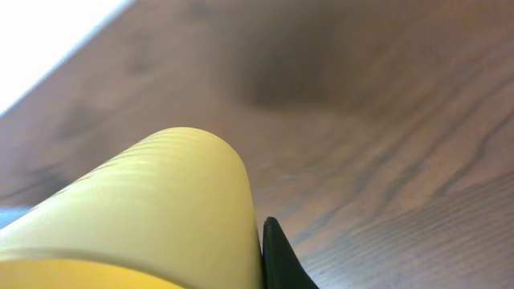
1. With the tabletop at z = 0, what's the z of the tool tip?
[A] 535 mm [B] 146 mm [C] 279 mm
B
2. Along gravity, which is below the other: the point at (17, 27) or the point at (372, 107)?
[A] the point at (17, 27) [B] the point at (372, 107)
B
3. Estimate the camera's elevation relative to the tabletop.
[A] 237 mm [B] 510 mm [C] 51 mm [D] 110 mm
A
